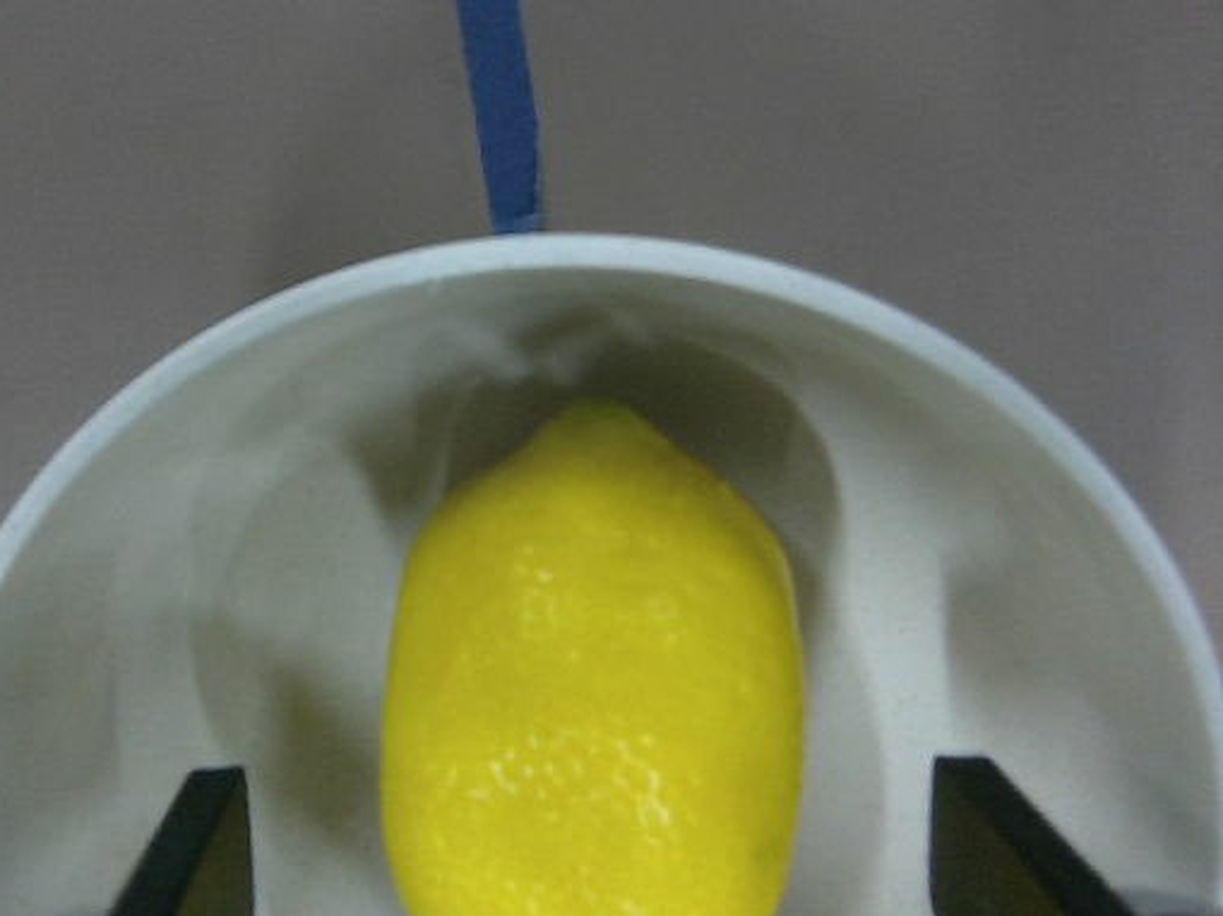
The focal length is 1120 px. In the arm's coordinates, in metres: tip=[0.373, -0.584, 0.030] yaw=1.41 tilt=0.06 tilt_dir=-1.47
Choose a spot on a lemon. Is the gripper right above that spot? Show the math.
Lemon: at (592, 705)
Going straight down, the gripper lands at: (582, 787)
Error right in the image ≈ 0.002 m
Error up in the image ≈ 0.022 m
Image right, in the arm's axes = (cos(yaw), sin(yaw)) = (cos(1.41), sin(1.41)) = (0.160, 0.987)
Image up, in the arm's axes = (-sin(yaw), cos(yaw)) = (-0.987, 0.160)
Move = error right × image right + error up × image up = 0.002 × (0.160, 0.987) + 0.022 × (-0.987, 0.160) = (-0.021, 0.005) m
Target = tip + move = (0.373, -0.584) + (-0.021, 0.005) = (0.352, -0.579) m
Distance to move = √((-0.021)² + 0.005²) = 0.022 m
Lined up (within 0.02 m)? 0.022 ≥ 0.02, so no
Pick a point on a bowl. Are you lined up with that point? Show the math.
Bowl: at (90, 602)
Going straight down, the gripper lands at: (582, 787)
Error right in the image ≈ -0.062 m
Error up in the image ≈ 0.033 m
Image right, in the arm's axes = (cos(yaw), sin(yaw)) = (cos(1.41), sin(1.41)) = (0.160, 0.987)
Image up, in the arm's axes = (-sin(yaw), cos(yaw)) = (-0.987, 0.160)
Move = error right × image right + error up × image up = -0.062 × (0.160, 0.987) + 0.033 × (-0.987, 0.160) = (-0.042, -0.056) m
Target = tip + move = (0.373, -0.584) + (-0.042, -0.056) = (0.331, -0.640) m
Distance to move = √((-0.042)² + (-0.056)²) = 0.070 m
Lined up (within 0.02 m)? 0.070 ≥ 0.02, so no
